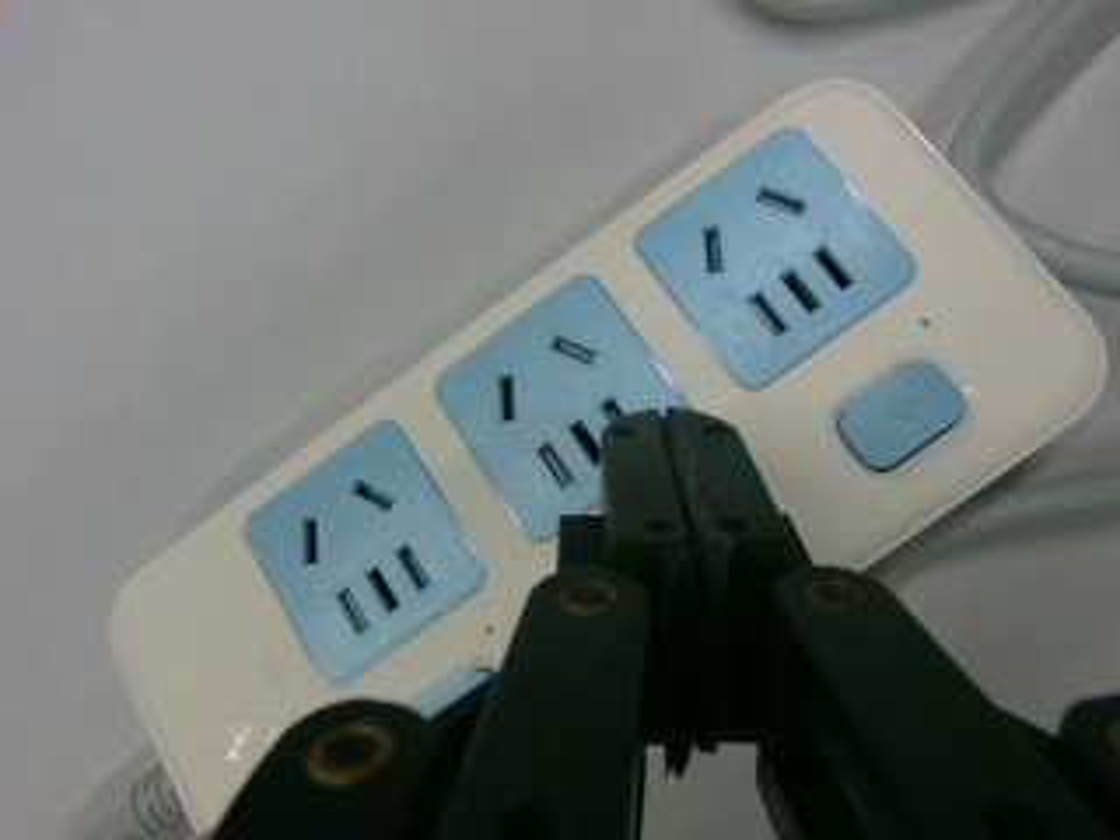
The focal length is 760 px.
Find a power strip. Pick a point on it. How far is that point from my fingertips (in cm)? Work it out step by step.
Where the fingertips would meet: at (666, 470), depth ≈ 11.4 cm
Power strip: at (845, 316), depth ≈ 12.2 cm
Forward = object depth - fingertip depth = 12.2 - 11.4 = 0.8 cm
Right of the fingertips ≈ 3.0 cm
Down from the fingertips ≈ -2.4 cm
Distance = √(forward² + right² + down²) = √(0.8² + 3.0² + (-2.4)²) = 3.9 cm
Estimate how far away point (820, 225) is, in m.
0.126
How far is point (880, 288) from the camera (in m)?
0.122
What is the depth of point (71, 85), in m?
0.196
